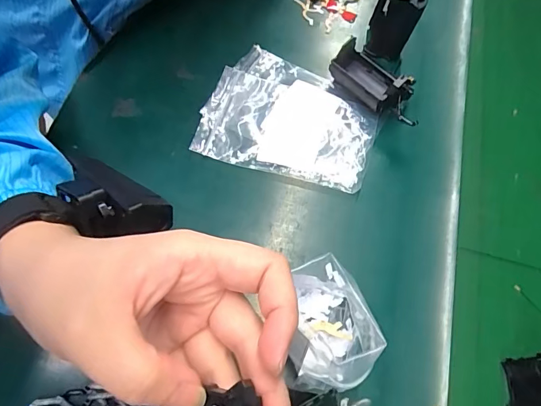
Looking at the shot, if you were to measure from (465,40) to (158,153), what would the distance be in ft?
1.114

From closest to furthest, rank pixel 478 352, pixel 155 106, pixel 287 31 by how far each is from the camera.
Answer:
pixel 478 352 < pixel 155 106 < pixel 287 31

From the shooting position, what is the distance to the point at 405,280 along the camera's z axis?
0.302 m

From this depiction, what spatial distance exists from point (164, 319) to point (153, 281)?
3.2cm

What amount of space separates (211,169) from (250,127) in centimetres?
5.4

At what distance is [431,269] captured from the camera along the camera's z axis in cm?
30.4

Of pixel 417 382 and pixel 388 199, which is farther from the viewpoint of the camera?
pixel 388 199

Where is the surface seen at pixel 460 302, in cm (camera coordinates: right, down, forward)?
(15.7, 8.2, 32.9)

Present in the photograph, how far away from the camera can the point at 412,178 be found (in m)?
0.346

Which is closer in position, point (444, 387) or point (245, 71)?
point (444, 387)

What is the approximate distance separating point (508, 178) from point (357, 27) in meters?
0.219

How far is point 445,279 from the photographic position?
30.1 centimetres

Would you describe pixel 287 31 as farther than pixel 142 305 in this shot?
Yes

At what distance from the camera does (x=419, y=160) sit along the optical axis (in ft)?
1.172

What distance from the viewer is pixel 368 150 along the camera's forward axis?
13.98 inches

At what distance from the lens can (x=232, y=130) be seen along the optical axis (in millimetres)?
355

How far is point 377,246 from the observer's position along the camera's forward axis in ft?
1.028

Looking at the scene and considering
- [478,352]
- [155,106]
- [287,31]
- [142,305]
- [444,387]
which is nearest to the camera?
[142,305]

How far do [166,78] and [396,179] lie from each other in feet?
0.768

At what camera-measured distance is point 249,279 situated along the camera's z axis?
0.169 metres

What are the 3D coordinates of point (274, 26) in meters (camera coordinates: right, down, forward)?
(0.004, -0.189, 0.428)

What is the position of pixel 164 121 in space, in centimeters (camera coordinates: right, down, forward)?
(-9.6, -7.3, 36.1)

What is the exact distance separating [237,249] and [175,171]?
187 millimetres
